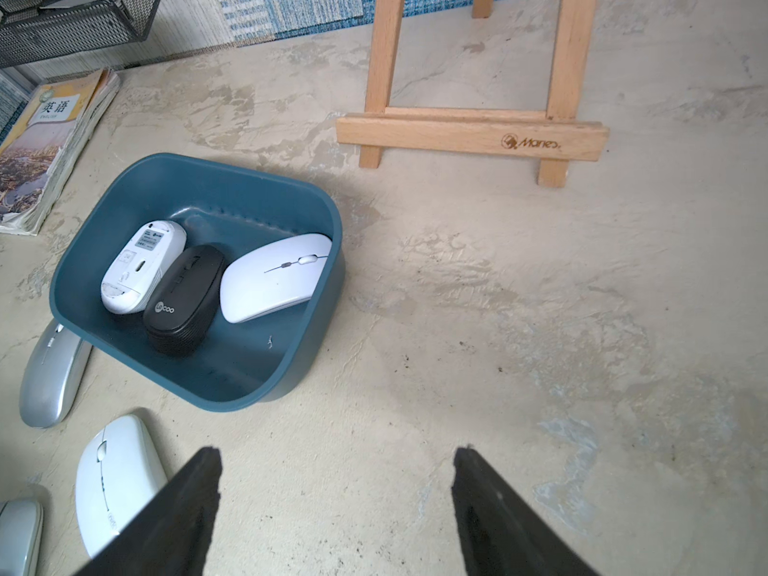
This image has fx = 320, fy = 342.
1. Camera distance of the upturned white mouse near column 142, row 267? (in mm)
305 mm
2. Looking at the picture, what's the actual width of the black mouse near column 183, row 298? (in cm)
5.9 cm
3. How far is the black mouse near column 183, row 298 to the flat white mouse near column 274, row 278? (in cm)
8.5 cm
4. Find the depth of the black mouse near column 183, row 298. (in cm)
28.3 cm
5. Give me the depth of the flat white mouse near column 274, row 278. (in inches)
10.6 in
